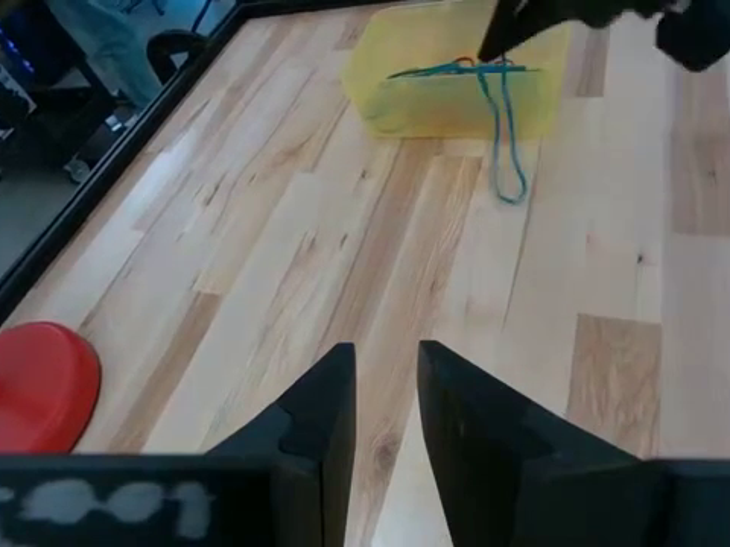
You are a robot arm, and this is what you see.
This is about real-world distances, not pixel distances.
**I'd like to know the distance between pixel (x=495, y=373) and pixel (x=502, y=216).**
about 13.3 centimeters

**Pixel (x=187, y=521) to pixel (x=95, y=137), how far?**
about 266.5 centimeters

**How far is pixel (x=63, y=189) from where the picture was taken?**
about 216.1 centimeters

